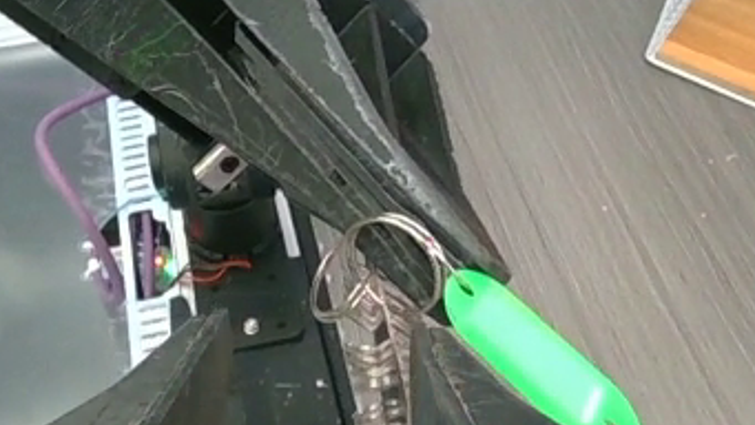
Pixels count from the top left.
The forward offset of the green key located at (x=492, y=319) from the gripper's fingertips along the gripper's pointing direction is 15 mm.
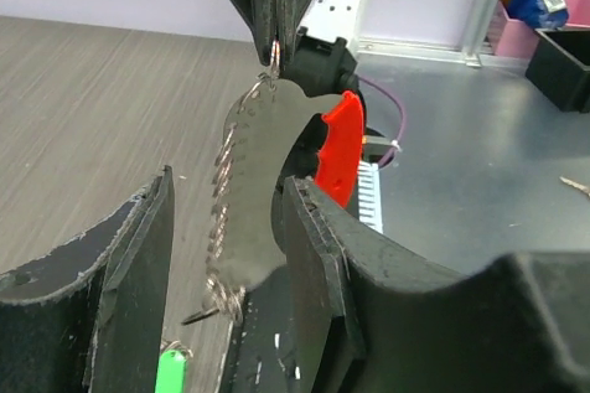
The forward offset of the green key located at (x=170, y=382) from the gripper's fingertips along the gripper's pointing direction is 9 mm.
